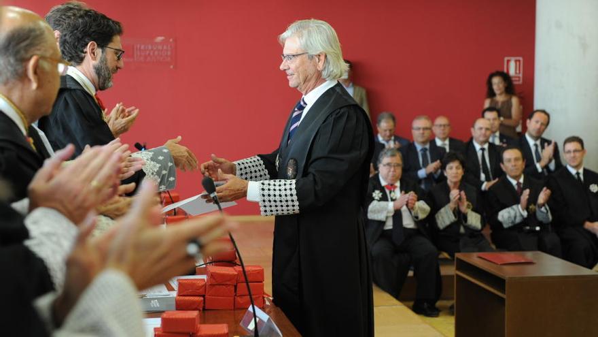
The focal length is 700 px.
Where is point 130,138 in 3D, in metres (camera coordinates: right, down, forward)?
(-1.91, -0.34, 7.93)

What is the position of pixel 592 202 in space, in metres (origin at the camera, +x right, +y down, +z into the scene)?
(2.60, 0.30, 6.18)

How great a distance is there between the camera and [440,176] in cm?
644

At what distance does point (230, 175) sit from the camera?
2555 millimetres

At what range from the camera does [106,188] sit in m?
1.19

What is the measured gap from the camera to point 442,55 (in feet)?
28.0

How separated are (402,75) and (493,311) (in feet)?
15.3

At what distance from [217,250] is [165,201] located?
250 centimetres

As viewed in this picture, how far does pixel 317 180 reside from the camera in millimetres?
2447

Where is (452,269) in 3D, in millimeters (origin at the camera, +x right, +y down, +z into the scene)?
(1222, 804, 5539)

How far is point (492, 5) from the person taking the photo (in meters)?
8.56

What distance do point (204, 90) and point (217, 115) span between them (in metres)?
0.33

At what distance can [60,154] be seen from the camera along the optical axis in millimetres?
1169

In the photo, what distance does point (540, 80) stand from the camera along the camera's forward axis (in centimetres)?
755

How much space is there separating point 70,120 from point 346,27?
621cm

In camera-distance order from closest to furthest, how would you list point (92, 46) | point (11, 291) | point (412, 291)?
point (11, 291)
point (92, 46)
point (412, 291)

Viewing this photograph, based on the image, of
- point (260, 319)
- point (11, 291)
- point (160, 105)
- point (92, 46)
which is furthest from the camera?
point (160, 105)

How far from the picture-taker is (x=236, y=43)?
8141mm

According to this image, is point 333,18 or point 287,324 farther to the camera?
point 333,18

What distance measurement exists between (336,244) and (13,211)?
1.64 metres

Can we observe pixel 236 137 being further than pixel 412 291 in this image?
Yes

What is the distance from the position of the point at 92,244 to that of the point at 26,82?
0.43m
